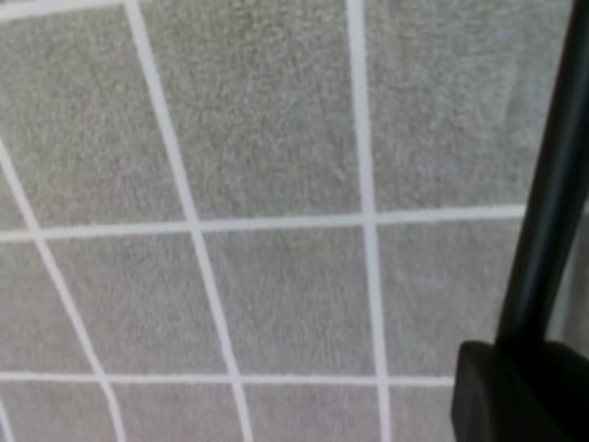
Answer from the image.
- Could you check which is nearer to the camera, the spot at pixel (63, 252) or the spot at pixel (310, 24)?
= spot at pixel (310, 24)
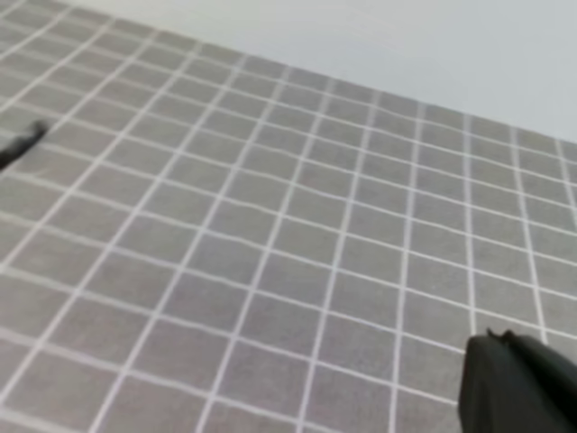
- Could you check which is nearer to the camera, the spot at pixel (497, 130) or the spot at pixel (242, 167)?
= spot at pixel (242, 167)
